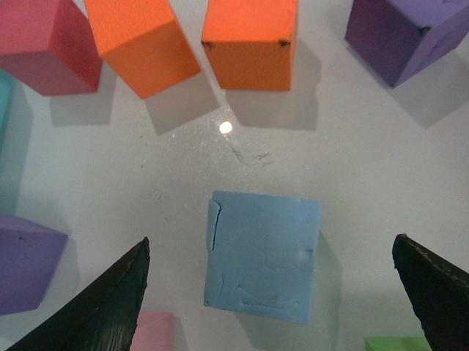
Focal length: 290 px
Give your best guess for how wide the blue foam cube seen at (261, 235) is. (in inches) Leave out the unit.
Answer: 2.1
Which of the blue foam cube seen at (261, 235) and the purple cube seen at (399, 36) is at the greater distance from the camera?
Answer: purple cube
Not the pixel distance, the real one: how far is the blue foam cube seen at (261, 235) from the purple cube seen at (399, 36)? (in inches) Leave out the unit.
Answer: 6.2
